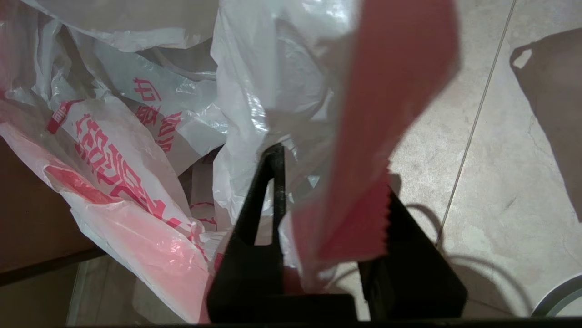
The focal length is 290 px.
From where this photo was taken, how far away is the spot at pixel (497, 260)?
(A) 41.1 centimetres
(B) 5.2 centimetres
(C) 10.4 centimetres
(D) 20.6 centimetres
(A)
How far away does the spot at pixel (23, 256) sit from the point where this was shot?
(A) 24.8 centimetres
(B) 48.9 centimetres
(B)
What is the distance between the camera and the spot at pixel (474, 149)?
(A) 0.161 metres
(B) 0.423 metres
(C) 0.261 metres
(B)
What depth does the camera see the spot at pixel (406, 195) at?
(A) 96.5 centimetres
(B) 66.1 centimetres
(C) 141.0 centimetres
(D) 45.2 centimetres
(D)
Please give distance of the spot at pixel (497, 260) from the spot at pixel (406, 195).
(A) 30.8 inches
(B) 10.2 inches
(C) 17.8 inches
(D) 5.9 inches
(D)
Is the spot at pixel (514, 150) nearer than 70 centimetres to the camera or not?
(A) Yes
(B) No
(A)
